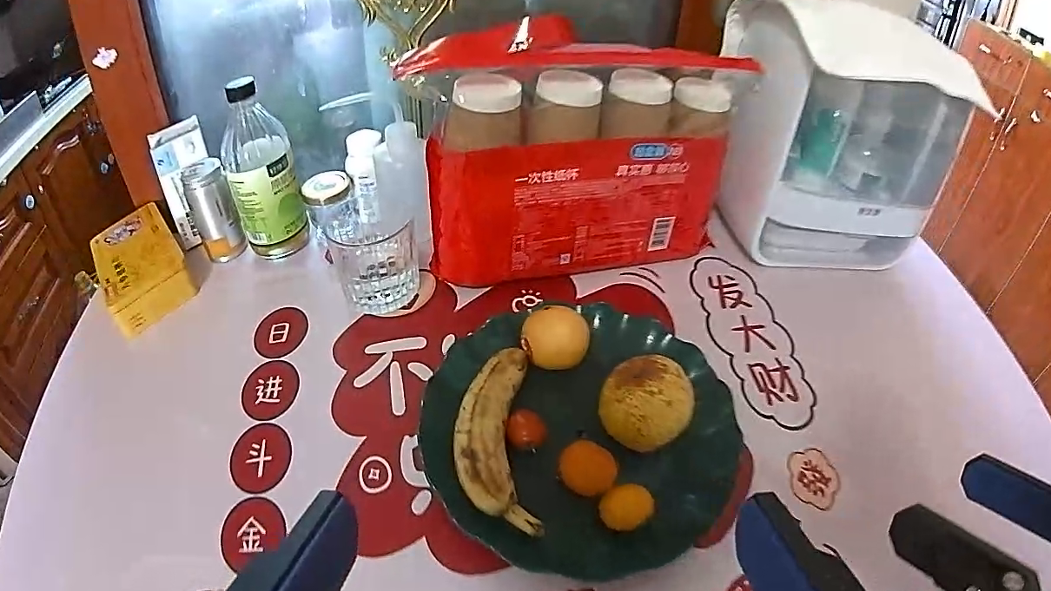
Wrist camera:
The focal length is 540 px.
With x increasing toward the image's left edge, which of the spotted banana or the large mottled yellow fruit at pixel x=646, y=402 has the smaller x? the large mottled yellow fruit
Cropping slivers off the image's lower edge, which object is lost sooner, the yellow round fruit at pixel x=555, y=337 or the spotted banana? the spotted banana
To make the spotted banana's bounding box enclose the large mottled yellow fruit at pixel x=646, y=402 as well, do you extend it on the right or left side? right
